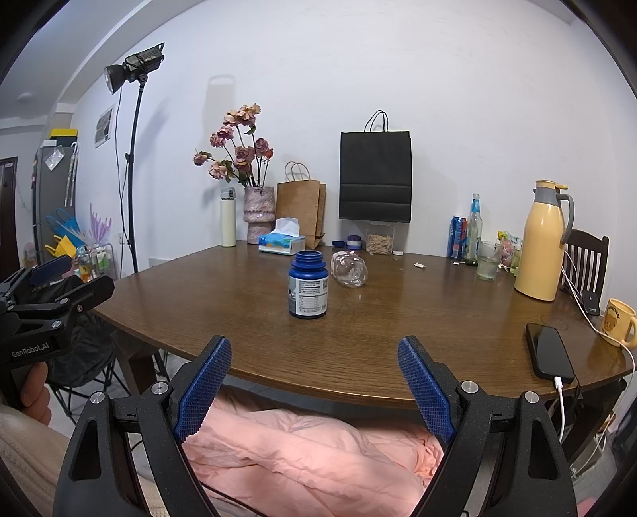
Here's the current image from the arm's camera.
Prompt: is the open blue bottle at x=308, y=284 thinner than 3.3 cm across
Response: nope

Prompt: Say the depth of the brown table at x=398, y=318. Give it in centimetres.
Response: 38.4 cm

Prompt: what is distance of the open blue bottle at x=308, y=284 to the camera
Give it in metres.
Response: 0.363 m

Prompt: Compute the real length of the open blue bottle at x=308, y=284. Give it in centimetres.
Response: 10.7 cm

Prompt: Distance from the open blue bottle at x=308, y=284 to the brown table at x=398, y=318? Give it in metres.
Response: 0.160 m

